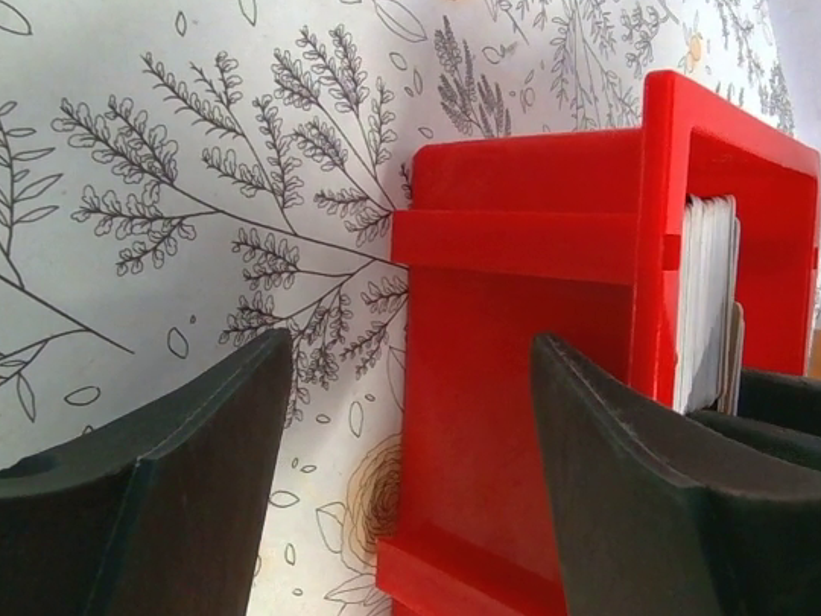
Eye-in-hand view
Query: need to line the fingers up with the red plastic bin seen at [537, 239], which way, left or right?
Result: right
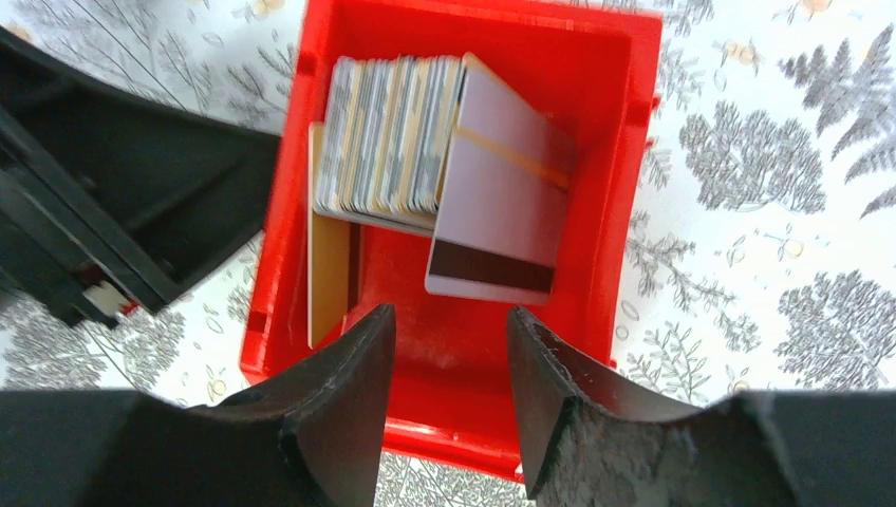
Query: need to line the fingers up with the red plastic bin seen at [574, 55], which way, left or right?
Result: right
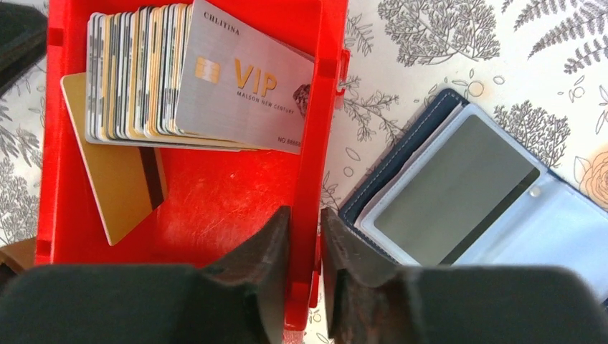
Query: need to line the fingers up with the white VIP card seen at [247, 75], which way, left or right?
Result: left
